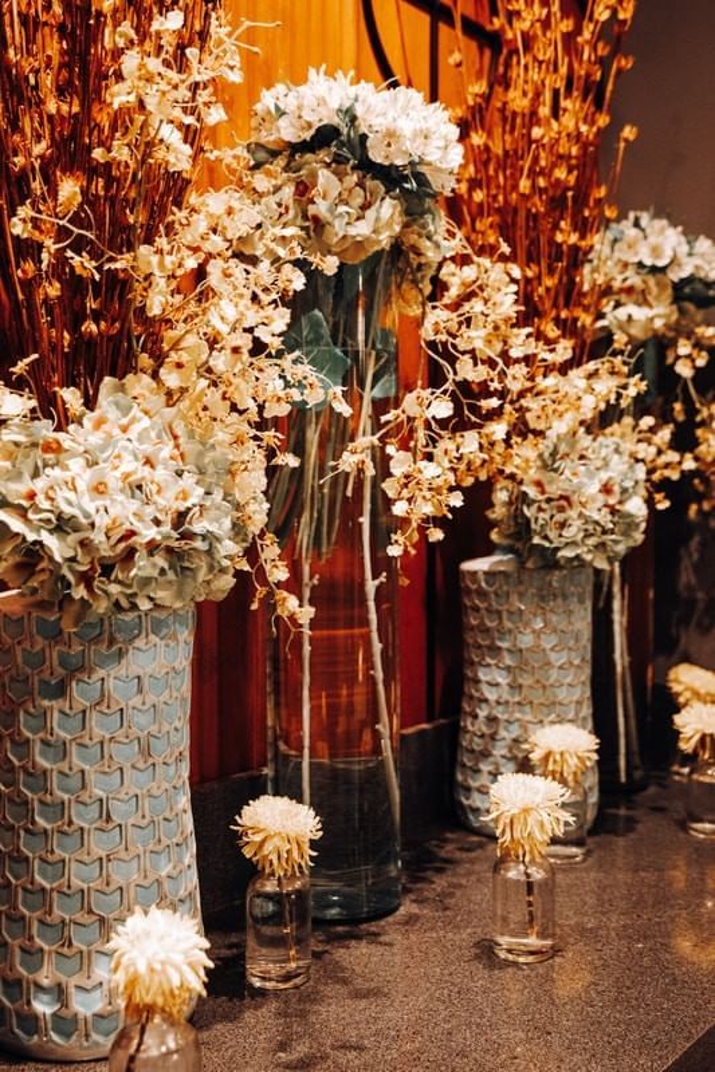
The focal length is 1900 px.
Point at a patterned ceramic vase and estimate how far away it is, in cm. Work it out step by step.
Position in the image: (519, 670)
Edges: (490, 834), (541, 568)
Size in the image = √((541 − 490)² + (834 − 568)²) = 271 px
Real size ≈ 28.3 cm
Distance = focal length × real size ÷ size in the image = 1900 × 28.3 ÷ 271 = 198.4 cm
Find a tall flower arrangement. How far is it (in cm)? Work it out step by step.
Position in the image: (340, 322)
Edges: (307, 793), (356, 86)
Size in the image = √((356 − 307)² + (793 − 86)²) = 709 px
Real size ≈ 63.0 cm
Distance = focal length × real size ÷ size in the image = 1900 × 63.0 ÷ 709 = 168.8 cm
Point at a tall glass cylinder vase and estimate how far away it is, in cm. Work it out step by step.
Position in the image: (342, 603)
Edges: (342, 265), (348, 914)
Size in the image = √((348 − 342)² + (914 − 265)²) = 649 px
Real size ≈ 59.0 cm
Distance = focal length × real size ÷ size in the image = 1900 × 59.0 ÷ 649 = 172.7 cm
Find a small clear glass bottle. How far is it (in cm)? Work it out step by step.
Position in the image: (278, 931)
Edges: (275, 989), (279, 879)
Size in the image = √((279 − 275)² + (989 − 879)²) = 110 px
Real size ≈ 9.4 cm
Distance = focal length × real size ÷ size in the image = 1900 × 9.4 ÷ 110 = 162.4 cm
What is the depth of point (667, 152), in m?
2.388
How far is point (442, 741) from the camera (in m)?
2.102
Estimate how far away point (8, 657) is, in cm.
145.3
